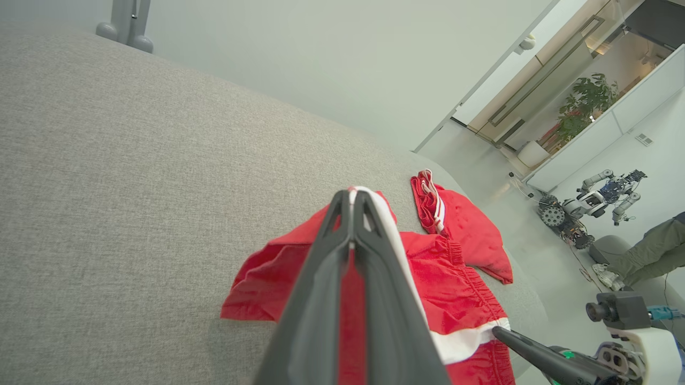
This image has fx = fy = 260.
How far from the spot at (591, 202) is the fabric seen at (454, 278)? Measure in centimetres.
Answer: 327.8 cm
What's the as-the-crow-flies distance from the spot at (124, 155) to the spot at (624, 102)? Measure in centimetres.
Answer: 375.9 cm
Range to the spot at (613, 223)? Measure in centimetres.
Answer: 260.0 cm
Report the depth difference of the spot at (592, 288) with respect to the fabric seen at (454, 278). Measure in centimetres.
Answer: 183.0 cm
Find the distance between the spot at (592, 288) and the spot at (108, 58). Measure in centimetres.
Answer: 315.6 cm
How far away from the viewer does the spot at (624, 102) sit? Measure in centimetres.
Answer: 242.2 cm
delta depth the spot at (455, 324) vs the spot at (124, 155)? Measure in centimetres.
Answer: 3.3 cm
